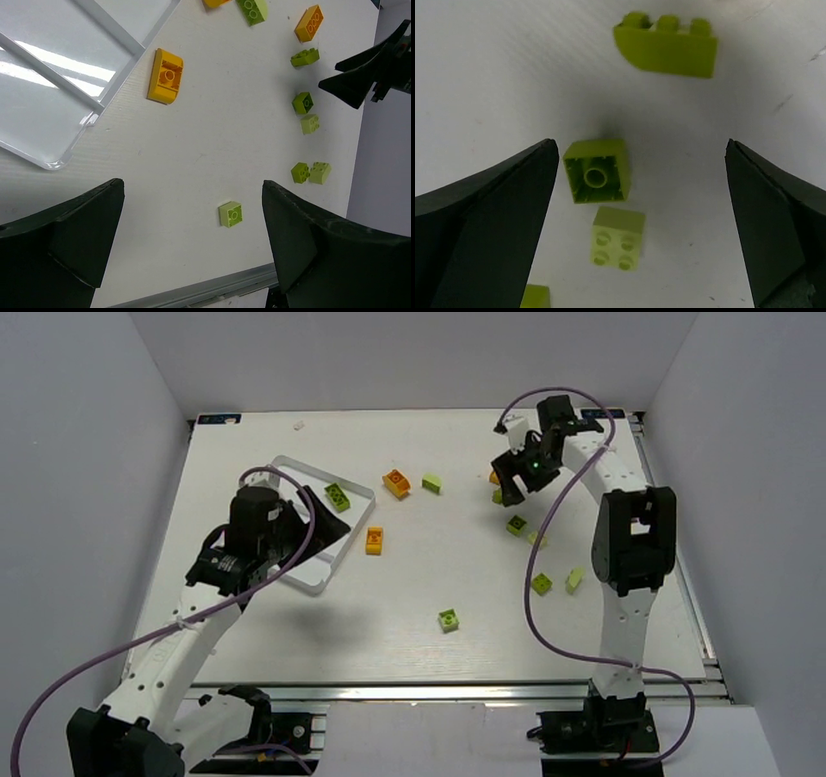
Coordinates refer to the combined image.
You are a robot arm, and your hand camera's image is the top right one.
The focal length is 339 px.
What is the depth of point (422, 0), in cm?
18.5
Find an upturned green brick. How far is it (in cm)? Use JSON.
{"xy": [597, 171], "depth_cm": 19.7}
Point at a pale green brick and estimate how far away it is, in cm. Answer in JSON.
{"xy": [618, 237], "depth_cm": 21.0}
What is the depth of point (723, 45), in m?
0.18
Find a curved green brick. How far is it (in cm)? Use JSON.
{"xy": [668, 45], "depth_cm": 15.2}
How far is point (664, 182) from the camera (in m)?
0.21
